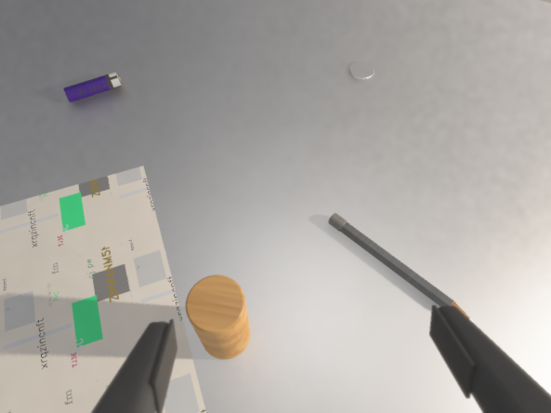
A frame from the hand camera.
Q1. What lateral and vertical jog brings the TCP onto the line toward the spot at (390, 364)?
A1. Right 74 millimeters; down 124 millimeters

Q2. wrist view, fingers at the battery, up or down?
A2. Up

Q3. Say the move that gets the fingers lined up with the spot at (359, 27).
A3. Right 99 millimeters; up 87 millimeters

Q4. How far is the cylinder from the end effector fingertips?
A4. About 122 millimeters

